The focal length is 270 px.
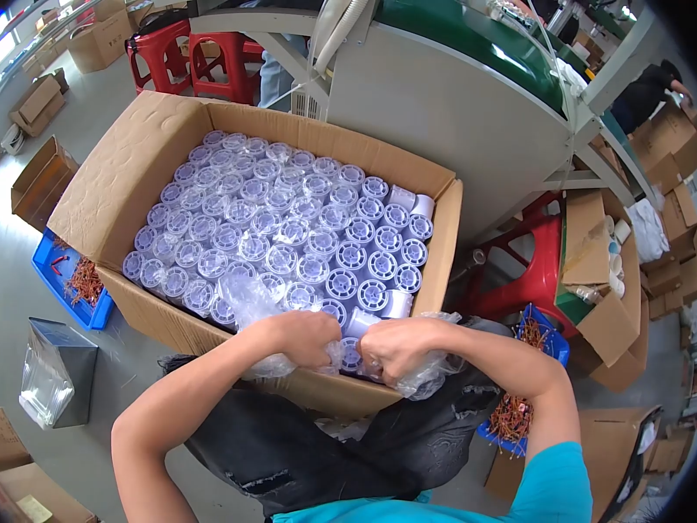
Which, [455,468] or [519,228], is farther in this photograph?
[519,228]

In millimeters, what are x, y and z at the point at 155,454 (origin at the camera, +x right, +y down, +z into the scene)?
(-199, 204, 170)

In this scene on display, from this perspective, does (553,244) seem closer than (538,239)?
Yes

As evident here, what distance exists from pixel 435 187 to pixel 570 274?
13.54 inches

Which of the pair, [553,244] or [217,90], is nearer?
[553,244]

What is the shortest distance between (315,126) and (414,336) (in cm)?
42.3

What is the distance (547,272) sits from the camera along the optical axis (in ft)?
1.726

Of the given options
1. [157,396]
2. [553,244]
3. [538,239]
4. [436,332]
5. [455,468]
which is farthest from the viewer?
[538,239]

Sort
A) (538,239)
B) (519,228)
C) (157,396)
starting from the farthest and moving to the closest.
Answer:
1. (519,228)
2. (538,239)
3. (157,396)

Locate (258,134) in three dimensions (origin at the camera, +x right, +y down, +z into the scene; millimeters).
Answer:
(-199, -290, 535)

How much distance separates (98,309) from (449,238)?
1011 millimetres

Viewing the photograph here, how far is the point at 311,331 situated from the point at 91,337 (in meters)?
0.924

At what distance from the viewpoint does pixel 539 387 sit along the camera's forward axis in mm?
276

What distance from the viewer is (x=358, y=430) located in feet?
1.639

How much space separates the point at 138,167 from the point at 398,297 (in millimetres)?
558

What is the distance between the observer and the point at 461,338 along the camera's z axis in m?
0.298

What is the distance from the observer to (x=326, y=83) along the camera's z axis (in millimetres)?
430

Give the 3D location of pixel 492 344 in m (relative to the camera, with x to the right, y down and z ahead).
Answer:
(0.186, 0.104, 0.297)

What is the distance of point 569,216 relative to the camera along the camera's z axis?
472 millimetres

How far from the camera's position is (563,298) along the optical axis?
43.7cm

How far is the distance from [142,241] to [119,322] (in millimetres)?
528

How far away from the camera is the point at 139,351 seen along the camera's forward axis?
64.2 centimetres

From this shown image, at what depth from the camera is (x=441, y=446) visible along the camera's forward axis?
34.4 centimetres
